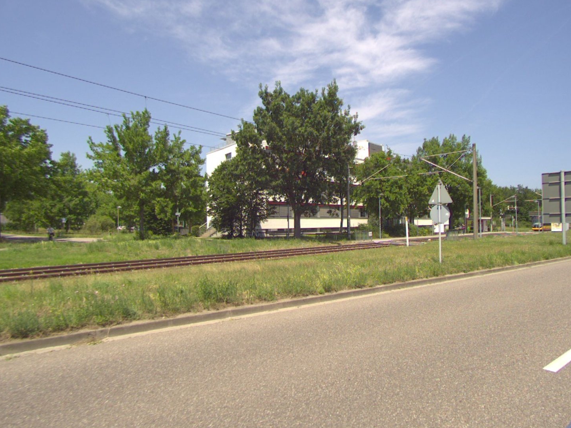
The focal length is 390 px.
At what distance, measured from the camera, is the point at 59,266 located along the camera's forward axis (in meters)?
15.7

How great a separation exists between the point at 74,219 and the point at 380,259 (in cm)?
6297

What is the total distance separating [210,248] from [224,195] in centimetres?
1417

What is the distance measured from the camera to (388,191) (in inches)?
1761

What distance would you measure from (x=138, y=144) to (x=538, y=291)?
92.0 ft

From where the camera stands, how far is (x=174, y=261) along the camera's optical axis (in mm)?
17999

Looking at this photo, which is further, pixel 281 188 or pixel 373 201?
pixel 373 201

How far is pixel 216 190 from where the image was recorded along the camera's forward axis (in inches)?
1535

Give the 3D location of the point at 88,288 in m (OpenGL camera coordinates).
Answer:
(-3.63, -1.33, -7.14)

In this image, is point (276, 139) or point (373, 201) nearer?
point (276, 139)

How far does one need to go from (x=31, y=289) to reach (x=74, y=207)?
62441mm

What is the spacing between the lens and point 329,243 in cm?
3267

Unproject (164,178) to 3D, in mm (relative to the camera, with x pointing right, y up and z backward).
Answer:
(-9773, 2767, -31407)

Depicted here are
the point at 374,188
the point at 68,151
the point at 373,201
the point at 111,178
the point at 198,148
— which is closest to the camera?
the point at 111,178

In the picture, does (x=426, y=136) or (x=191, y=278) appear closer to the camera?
(x=191, y=278)

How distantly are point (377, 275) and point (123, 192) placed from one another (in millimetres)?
26515

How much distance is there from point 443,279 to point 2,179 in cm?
3776

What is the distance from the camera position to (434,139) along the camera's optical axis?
220 feet

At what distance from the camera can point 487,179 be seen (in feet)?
210

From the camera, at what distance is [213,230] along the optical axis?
160 ft

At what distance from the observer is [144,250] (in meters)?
21.4

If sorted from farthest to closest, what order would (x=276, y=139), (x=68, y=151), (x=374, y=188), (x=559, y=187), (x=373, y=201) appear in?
(x=68, y=151)
(x=373, y=201)
(x=374, y=188)
(x=276, y=139)
(x=559, y=187)

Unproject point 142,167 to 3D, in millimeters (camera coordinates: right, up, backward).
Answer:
(-12184, 3835, -33163)
